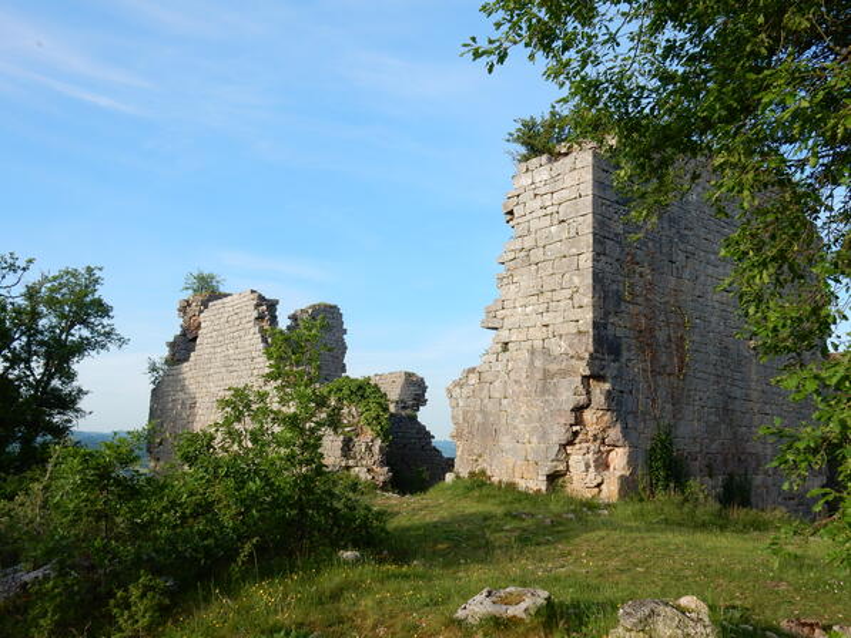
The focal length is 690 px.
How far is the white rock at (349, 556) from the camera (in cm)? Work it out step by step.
Opposite edges: (337, 555), (362, 555)
True size ≈ 25.4 cm
Size in the image = 362 - 337 = 25 px
Distance = focal length * true size / size in the image = 690 * 25.4 / 25 = 701.0 cm
